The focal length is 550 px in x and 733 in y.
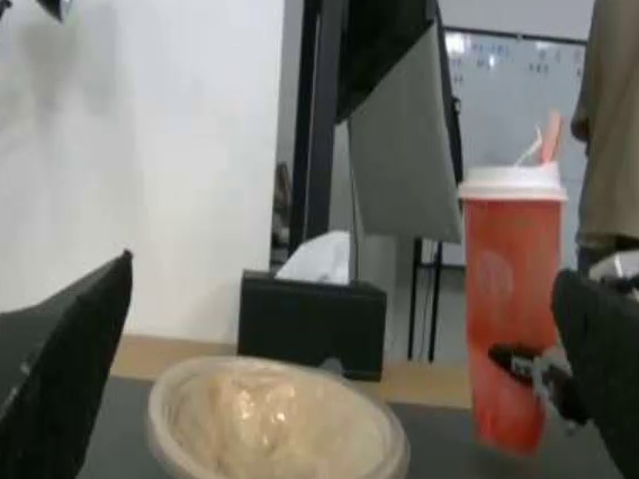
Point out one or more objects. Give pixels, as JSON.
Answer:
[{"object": "bowl", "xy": [277, 477]}]

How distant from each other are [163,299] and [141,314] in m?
0.04

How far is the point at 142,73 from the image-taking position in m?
0.85

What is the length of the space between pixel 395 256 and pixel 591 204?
1.57m

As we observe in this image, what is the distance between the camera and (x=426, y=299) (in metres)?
2.89

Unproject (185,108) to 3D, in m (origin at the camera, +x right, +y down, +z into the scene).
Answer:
(-0.213, -0.154, 0.856)

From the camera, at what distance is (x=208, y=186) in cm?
85.8

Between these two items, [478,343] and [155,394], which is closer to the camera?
[155,394]

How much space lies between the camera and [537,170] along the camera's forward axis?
1.434 ft

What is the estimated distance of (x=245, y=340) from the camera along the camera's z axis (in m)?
0.70

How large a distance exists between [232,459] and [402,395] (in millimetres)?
360

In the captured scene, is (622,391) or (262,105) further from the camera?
(262,105)

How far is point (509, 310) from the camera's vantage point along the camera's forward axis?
43.2 centimetres

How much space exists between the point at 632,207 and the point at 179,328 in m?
1.05

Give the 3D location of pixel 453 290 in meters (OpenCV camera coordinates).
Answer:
(0.720, 0.210, 2.966)

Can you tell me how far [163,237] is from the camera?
850 mm

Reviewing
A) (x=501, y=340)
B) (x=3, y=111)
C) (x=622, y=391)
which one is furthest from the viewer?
(x=3, y=111)

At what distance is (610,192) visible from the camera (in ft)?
4.46
